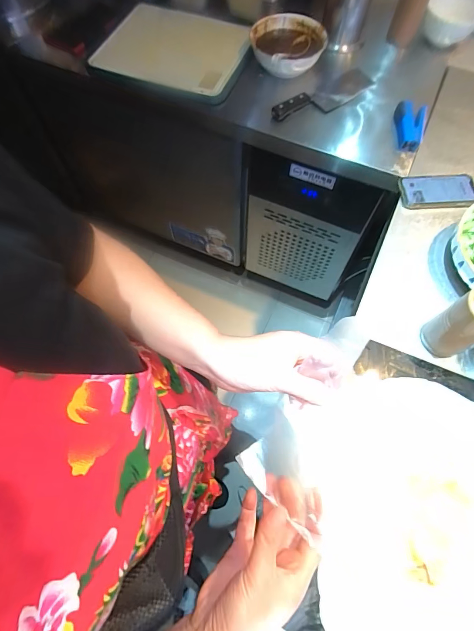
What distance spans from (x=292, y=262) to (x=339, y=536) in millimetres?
870

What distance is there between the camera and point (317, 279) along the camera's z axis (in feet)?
3.942

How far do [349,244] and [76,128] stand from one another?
2.889 feet

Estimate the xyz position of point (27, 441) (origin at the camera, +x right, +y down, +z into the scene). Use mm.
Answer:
(-101, 61, 168)

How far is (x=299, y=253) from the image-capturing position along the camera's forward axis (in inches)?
44.74

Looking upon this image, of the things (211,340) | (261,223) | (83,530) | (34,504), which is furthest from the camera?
(261,223)

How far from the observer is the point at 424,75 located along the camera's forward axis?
0.909 metres

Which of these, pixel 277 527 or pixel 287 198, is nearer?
pixel 277 527

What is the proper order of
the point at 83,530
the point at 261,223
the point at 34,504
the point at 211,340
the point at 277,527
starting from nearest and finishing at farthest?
the point at 34,504 → the point at 83,530 → the point at 277,527 → the point at 211,340 → the point at 261,223

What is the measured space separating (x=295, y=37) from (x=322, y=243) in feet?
1.742

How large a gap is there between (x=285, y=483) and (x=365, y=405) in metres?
0.253

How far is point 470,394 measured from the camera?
0.531 m

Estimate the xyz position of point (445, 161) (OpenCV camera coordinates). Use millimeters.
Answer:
(457, -338, 768)

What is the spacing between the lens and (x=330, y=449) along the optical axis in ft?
1.707

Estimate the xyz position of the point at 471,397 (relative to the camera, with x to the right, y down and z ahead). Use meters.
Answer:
(0.354, 0.124, 0.529)

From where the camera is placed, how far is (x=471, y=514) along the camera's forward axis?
475 millimetres

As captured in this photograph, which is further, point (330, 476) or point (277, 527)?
point (330, 476)

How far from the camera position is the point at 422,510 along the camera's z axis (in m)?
0.466

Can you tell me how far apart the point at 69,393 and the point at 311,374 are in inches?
8.24

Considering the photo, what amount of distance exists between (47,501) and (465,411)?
0.561 m

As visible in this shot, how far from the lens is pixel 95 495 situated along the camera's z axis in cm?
20.4

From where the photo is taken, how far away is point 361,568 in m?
0.448

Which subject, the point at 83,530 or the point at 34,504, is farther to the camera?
the point at 83,530
